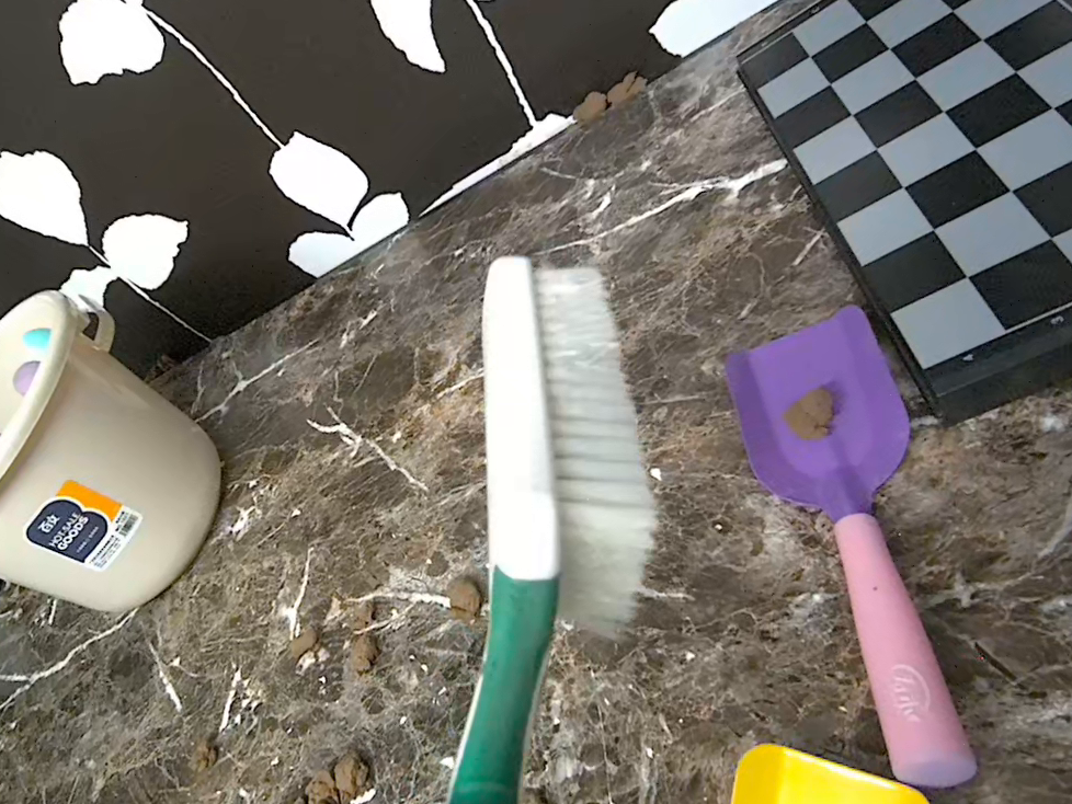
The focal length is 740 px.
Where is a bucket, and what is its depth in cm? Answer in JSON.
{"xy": [78, 516], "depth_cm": 52.9}
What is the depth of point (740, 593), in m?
0.345
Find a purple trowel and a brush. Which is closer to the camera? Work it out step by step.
Purple trowel: at (830, 470), depth ≈ 33.5 cm
Brush: at (567, 483), depth ≈ 12.7 cm
Compare the depths: 12.7 < 33.5
Closer: brush
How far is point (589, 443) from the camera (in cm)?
13.4
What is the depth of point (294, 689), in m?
0.481
